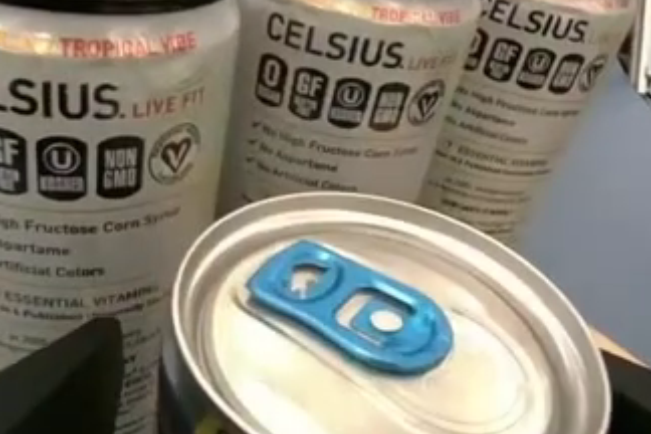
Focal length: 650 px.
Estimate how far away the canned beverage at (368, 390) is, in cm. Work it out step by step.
Physical span ≈ 5.1 cm
Opposite edges: (165, 390), (609, 390)
Span in pixels = 609 - 165 = 444 px
Depth = focal length · physical span / span in pixels = 650 · 5.1 / 444 = 7.5 cm
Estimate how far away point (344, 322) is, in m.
0.08
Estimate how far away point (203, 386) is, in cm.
6.8
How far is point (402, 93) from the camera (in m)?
0.14
